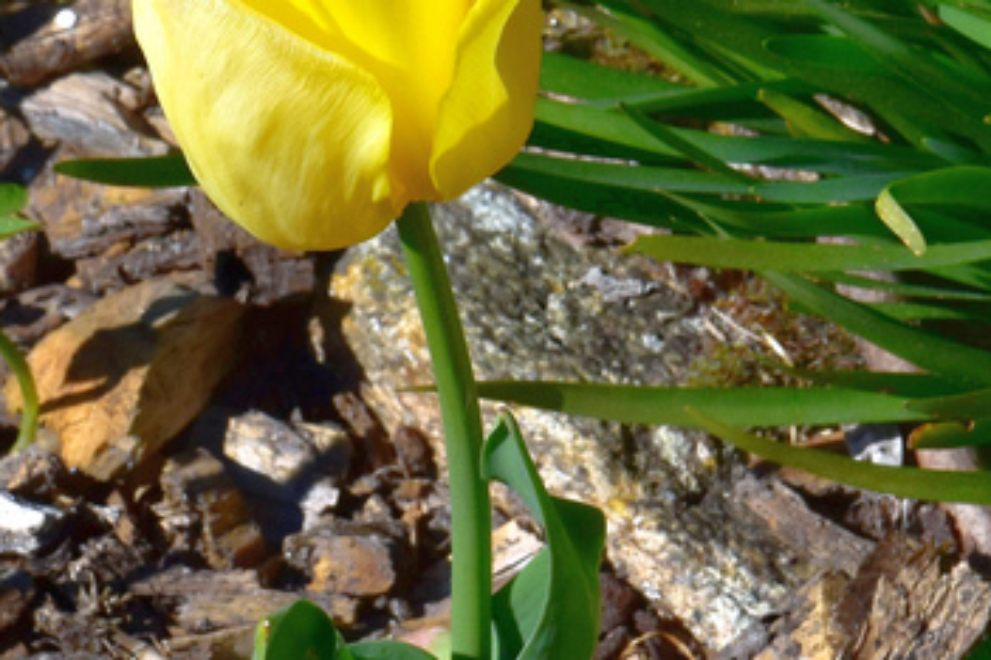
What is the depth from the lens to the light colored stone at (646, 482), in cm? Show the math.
Edges: (387, 233), (852, 570)
True size parallel to the image plane ≈ 9.1 cm
Size in the image = √((852 − 387)² + (570 − 233)²) = 574 px
Focal length ≈ 9880 px
Depth = focal length × true size ÷ size in the image = 9880 × 9.1 ÷ 574 = 156.6 cm
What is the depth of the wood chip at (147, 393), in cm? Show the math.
Edges: (26, 360), (234, 360)
True size parallel to the image plane ≈ 3.3 cm
Size in the image = 234 − 26 = 208 px
Depth = focal length × true size ÷ size in the image = 9880 × 3.3 ÷ 208 = 156.8 cm
